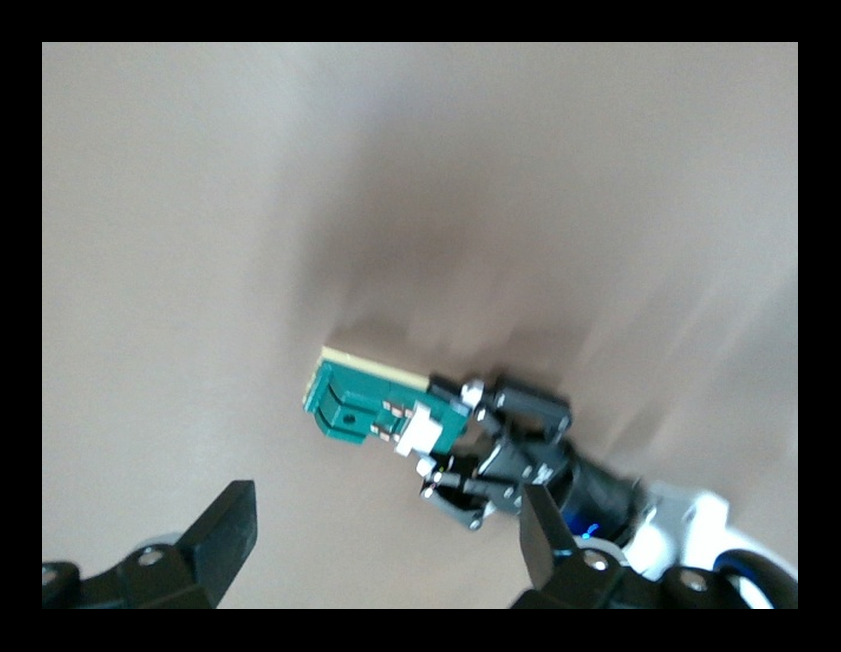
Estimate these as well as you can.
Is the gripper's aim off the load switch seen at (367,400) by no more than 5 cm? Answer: Yes.
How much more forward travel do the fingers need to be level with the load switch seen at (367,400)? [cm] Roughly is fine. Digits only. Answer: 15
